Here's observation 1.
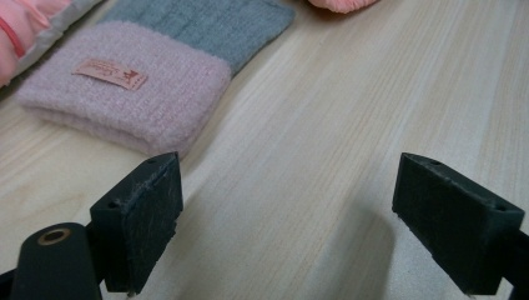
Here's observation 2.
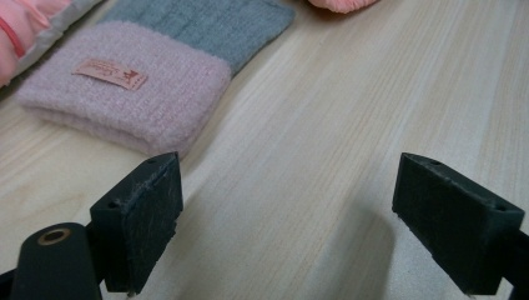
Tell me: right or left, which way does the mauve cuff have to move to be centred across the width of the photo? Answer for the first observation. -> right
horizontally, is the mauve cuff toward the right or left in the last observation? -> left
